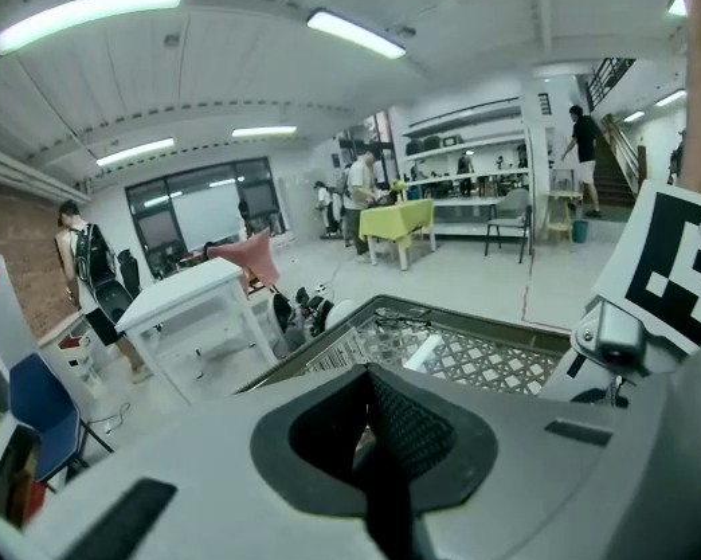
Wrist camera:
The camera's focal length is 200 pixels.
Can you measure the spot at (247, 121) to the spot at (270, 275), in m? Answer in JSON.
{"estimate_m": 3.03}
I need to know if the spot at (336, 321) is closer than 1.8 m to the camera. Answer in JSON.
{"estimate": true}
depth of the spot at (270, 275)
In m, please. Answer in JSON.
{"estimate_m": 2.05}
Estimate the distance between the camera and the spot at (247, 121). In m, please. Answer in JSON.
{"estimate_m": 2.81}
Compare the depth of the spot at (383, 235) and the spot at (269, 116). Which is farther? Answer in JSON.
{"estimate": "spot at (269, 116)"}
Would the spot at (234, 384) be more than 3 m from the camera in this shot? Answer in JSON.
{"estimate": false}
